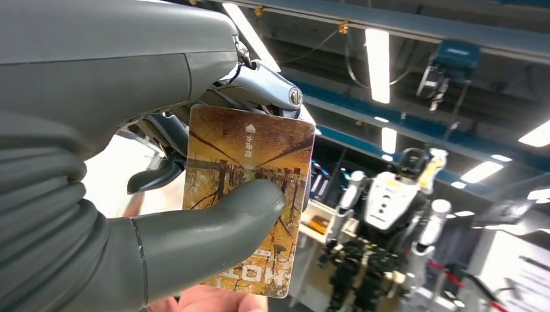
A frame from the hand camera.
> How far is the surface at (351, 270) from me, looking through this camera?
6.3 ft.
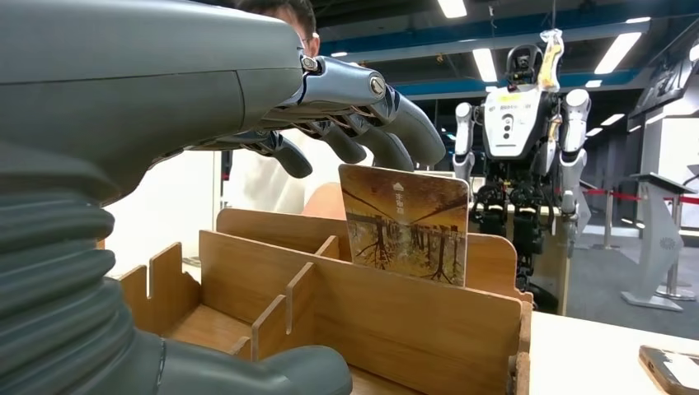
> How far is the surface at (547, 152) from me, looking through this camera?
6.0 ft.
